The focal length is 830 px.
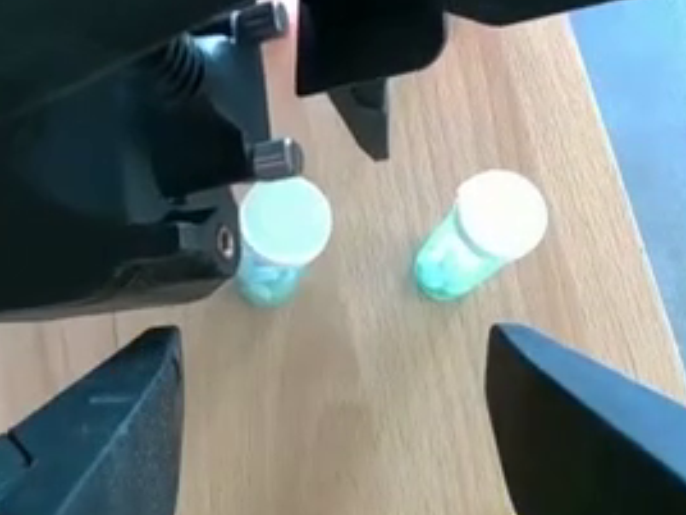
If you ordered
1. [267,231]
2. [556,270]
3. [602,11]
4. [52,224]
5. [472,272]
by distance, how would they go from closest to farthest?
[52,224] → [267,231] → [472,272] → [556,270] → [602,11]

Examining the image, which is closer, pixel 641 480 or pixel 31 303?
pixel 641 480

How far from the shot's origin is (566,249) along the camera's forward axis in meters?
0.317

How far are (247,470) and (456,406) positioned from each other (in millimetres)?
75

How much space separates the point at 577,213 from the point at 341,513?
0.141m

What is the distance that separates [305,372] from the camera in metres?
0.286

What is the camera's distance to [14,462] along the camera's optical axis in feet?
0.216

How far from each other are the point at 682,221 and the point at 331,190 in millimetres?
1294

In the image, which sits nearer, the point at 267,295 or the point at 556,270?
the point at 267,295

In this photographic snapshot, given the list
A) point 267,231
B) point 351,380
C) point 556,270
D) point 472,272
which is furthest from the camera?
point 556,270

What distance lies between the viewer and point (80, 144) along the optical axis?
0.386ft

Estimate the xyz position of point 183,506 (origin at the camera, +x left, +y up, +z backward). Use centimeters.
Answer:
(5.1, -7.9, -26.5)

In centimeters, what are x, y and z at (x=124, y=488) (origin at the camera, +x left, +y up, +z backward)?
(2.0, -2.0, -7.3)

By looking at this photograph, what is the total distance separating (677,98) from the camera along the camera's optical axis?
1.540 metres

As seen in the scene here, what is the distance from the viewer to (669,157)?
4.916 ft

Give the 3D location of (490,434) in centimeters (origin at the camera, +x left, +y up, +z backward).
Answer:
(-4.9, -6.0, -29.2)

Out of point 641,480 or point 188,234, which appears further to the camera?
point 188,234

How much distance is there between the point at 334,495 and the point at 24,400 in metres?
0.201

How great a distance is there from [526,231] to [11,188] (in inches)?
6.43

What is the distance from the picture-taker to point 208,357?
0.919ft

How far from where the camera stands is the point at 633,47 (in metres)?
1.560

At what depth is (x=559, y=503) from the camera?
0.297 ft

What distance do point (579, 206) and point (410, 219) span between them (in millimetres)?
67
